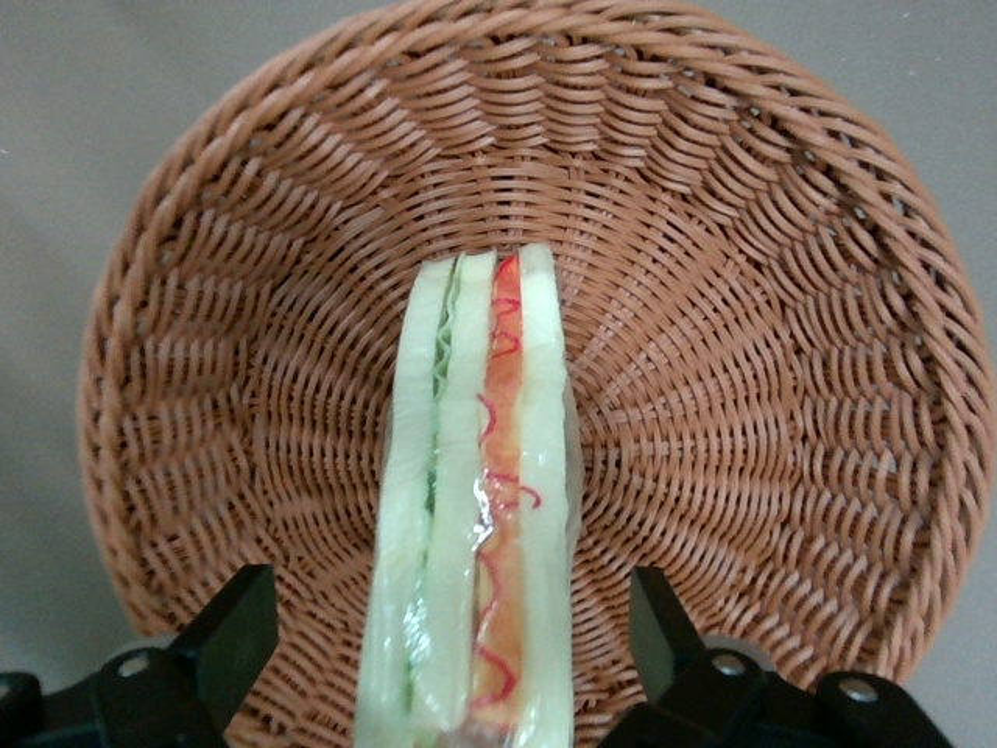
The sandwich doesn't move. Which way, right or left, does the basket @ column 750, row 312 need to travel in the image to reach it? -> left
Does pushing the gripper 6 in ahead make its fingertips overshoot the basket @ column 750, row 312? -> Yes.
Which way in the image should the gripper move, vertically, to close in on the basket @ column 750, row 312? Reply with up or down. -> up
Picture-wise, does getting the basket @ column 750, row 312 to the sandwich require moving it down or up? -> down
